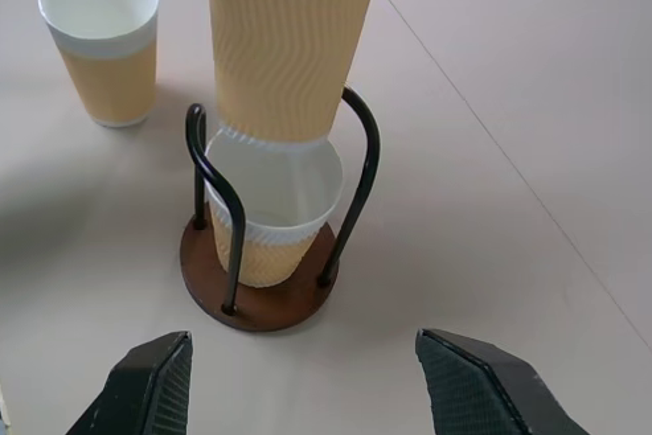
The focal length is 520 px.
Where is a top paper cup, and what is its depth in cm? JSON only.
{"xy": [287, 32], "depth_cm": 18.0}
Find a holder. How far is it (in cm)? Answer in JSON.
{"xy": [275, 307], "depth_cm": 32.4}
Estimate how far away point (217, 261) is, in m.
0.335
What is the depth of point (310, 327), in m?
0.330
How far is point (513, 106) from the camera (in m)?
0.425
